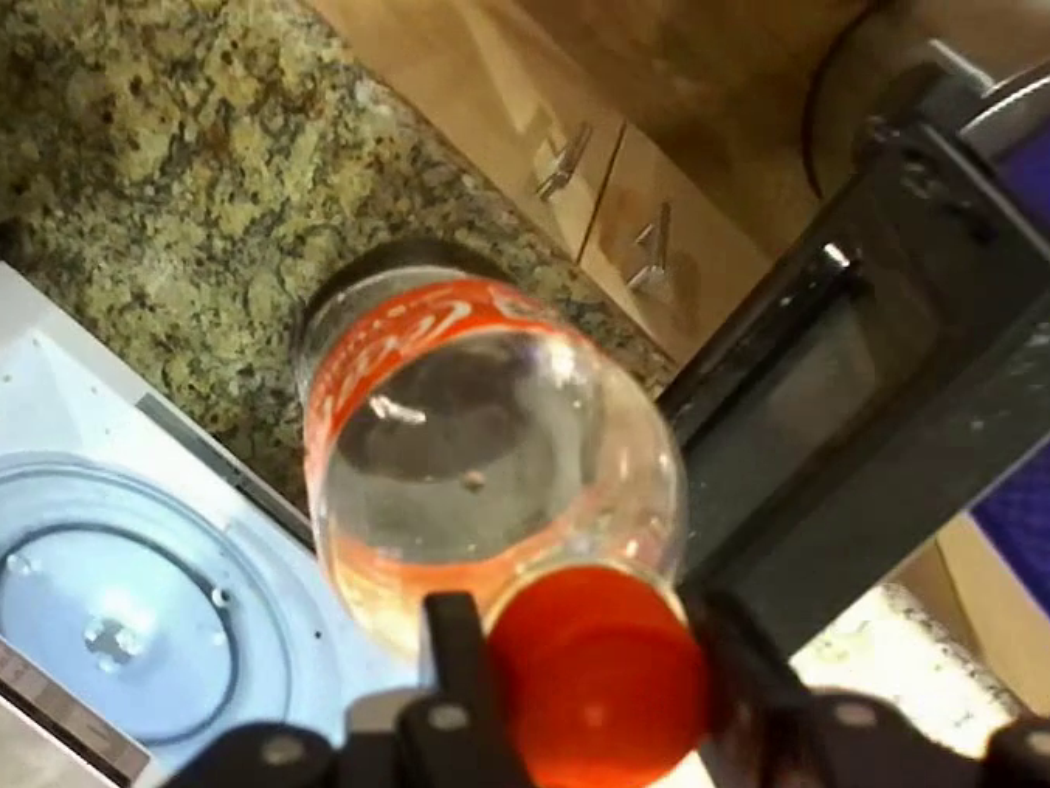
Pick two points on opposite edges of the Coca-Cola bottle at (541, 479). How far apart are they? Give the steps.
Actual span ≈ 6.9 cm
Edge pixels: (390, 649), (631, 380)
Span in the image = √((631 − 390)² + (649 − 380)²) = 361 px
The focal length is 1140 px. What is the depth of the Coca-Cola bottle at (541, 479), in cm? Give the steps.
Depth = focal length × actual span ÷ span in the image = 1140 × 6.9 ÷ 361 = 21.8 cm
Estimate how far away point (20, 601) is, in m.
0.71
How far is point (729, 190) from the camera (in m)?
1.35
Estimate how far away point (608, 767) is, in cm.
15.5
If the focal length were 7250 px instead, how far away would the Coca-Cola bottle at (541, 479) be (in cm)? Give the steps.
Depth = focal length × actual span ÷ span in the image = 7250 × 6.9 ÷ 361 = 138.6 cm
